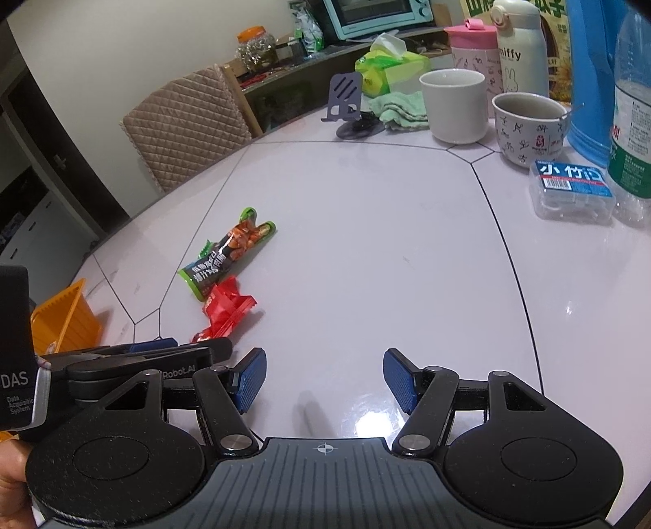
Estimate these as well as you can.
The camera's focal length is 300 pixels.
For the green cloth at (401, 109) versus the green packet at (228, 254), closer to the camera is the green packet.
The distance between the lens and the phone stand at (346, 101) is 0.39 metres.
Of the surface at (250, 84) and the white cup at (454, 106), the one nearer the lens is the white cup at (454, 106).
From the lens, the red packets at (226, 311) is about 0.25 metres away.
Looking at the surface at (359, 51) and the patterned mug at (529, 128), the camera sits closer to the patterned mug at (529, 128).
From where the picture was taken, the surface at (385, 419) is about 0.18 metres away.
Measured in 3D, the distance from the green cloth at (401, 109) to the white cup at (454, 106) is 0.11 metres.
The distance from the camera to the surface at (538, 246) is 0.21 metres.
